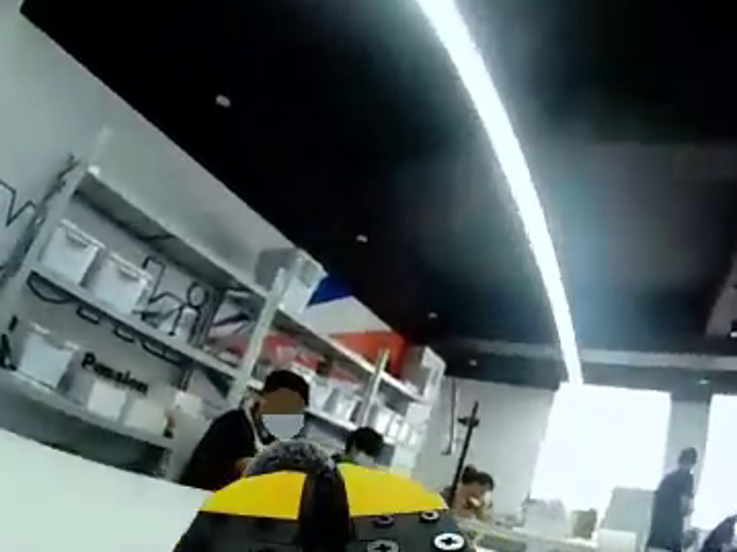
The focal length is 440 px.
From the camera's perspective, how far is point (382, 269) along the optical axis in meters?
4.288

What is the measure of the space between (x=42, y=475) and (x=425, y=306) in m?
4.440

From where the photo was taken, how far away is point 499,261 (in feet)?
12.286

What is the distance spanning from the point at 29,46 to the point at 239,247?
2283mm

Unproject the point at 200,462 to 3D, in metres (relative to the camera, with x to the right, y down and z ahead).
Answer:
(-0.651, 0.746, 1.520)

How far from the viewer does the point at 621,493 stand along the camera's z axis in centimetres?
440.8

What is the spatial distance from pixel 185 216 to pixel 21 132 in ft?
4.526

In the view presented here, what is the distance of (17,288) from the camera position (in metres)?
1.485

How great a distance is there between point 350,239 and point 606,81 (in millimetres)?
2553

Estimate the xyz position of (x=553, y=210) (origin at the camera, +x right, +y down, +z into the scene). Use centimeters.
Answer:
(138.1, -48.1, 301.3)

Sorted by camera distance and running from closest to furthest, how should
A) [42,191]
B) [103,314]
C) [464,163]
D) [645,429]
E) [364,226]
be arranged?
[42,191] < [103,314] < [464,163] < [364,226] < [645,429]

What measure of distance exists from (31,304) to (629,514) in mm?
6396

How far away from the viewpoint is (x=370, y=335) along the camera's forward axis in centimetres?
522.2

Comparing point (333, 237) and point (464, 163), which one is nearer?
point (464, 163)

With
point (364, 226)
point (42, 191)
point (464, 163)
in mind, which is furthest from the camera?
point (364, 226)

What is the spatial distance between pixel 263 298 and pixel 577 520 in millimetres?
3373

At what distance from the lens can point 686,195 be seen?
2.401m

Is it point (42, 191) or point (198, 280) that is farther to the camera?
point (198, 280)

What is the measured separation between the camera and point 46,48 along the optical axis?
1908 mm

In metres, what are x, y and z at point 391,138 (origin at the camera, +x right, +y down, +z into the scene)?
(0.157, -0.886, 2.721)

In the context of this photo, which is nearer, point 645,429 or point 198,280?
point 198,280

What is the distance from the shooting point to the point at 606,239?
309.9 cm

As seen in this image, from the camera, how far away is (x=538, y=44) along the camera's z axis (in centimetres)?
188.6
